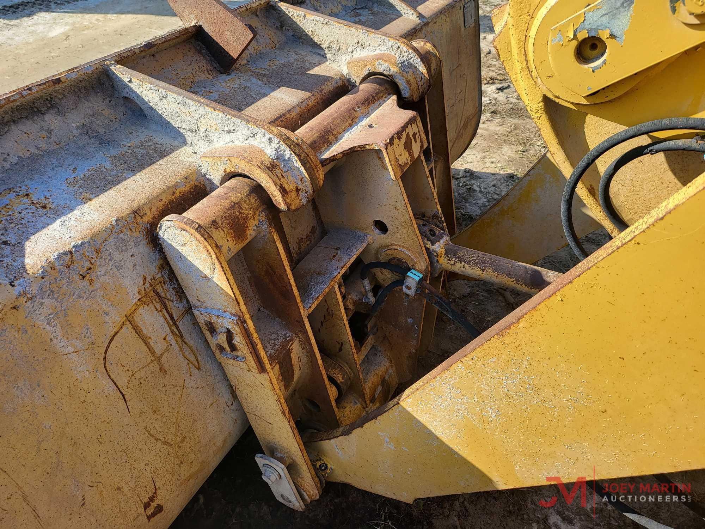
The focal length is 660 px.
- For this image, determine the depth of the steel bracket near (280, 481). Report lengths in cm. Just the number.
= 180.0
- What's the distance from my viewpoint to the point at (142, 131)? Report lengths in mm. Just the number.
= 1650
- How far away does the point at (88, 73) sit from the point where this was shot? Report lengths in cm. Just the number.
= 160.4
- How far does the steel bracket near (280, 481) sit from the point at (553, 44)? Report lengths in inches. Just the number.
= 52.1
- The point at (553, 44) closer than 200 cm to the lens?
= Yes
